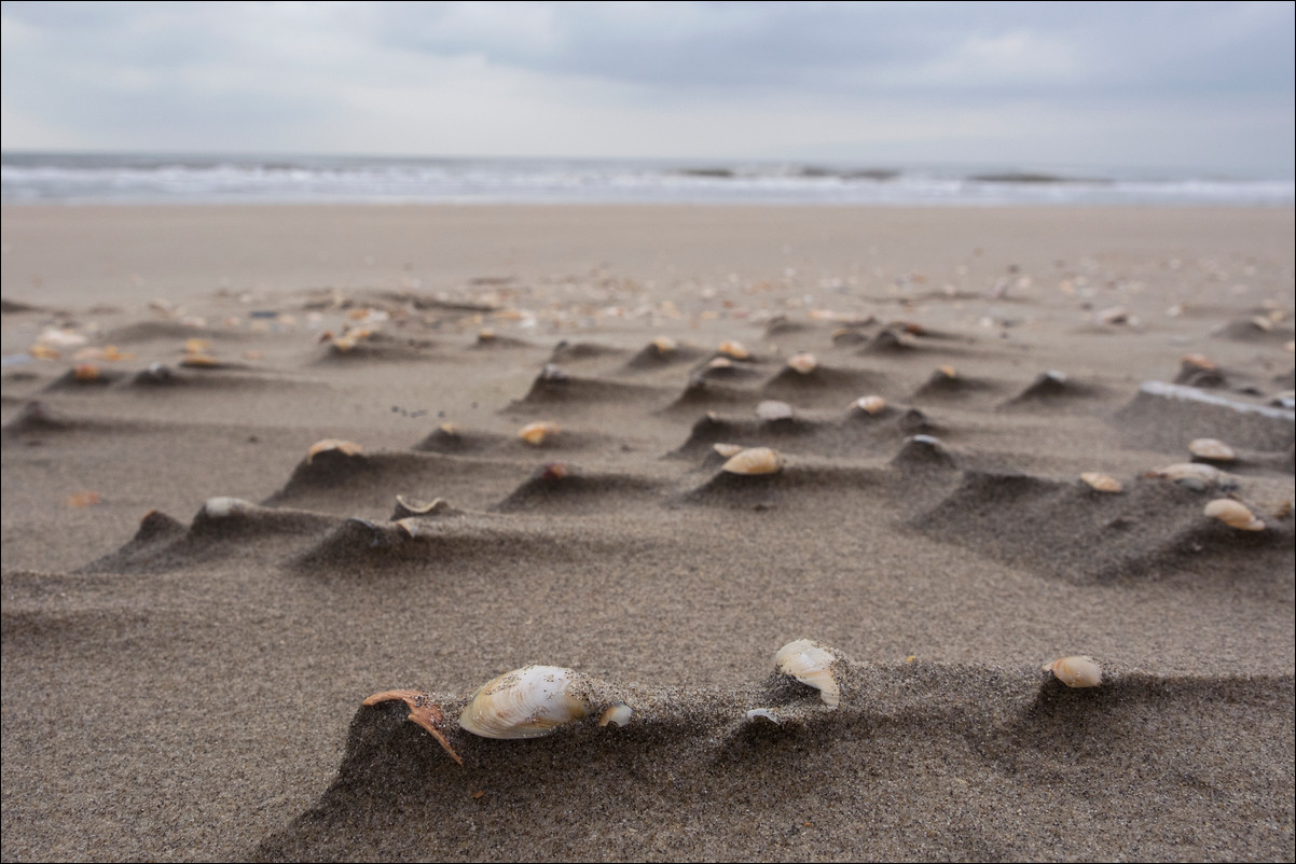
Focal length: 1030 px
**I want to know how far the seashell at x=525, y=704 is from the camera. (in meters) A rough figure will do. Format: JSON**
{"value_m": 0.30}

